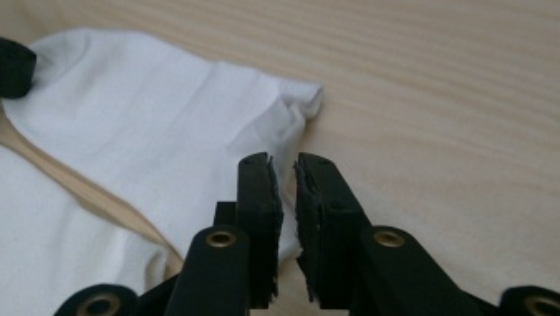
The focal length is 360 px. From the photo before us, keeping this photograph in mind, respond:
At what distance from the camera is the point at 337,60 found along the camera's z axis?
0.172 m

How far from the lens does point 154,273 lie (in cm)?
12.6

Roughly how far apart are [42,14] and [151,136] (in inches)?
5.46

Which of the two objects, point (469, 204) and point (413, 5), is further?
point (413, 5)

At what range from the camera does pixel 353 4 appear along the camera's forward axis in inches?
7.52

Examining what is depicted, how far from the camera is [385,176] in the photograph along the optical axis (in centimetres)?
14.1

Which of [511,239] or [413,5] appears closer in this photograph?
[511,239]

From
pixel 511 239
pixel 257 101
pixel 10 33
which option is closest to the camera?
pixel 511 239

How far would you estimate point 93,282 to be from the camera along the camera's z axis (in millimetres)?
125

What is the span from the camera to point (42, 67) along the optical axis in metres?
0.187

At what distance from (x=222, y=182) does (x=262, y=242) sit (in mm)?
51

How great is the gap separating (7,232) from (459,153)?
0.606ft

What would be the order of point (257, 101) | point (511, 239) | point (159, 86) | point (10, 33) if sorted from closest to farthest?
point (511, 239) → point (257, 101) → point (159, 86) → point (10, 33)

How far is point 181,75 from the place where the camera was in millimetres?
173

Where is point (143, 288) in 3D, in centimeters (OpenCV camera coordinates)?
(-4.7, 4.5, 11.9)

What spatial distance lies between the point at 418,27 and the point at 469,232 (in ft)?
0.334

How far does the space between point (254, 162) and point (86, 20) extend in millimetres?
181

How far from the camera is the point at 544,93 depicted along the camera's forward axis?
6.02 inches

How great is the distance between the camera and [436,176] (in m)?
0.139

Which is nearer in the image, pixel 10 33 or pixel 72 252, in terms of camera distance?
pixel 72 252

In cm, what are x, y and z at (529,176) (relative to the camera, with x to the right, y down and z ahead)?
(8.9, 0.7, 13.6)

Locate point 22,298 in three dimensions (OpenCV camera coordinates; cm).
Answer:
(-9.7, 5.3, 12.7)

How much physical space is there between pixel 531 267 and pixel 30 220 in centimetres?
18.5
